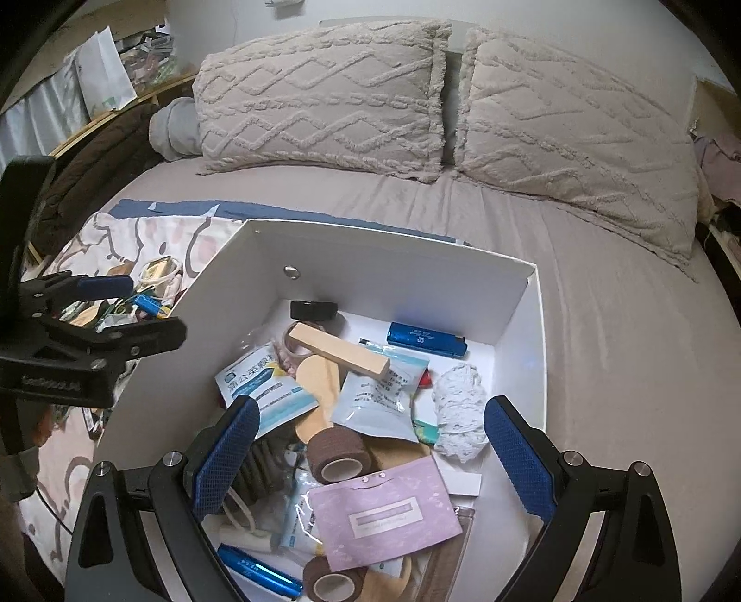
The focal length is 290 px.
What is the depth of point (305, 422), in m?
0.205
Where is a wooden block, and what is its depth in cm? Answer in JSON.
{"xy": [348, 354], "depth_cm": 23.3}
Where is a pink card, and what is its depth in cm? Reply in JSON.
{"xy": [392, 513], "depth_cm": 16.3}
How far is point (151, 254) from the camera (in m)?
0.395
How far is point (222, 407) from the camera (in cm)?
24.4
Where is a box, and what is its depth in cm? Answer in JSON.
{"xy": [480, 295], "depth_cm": 23.2}
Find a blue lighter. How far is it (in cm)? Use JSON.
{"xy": [433, 341], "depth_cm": 27.6}
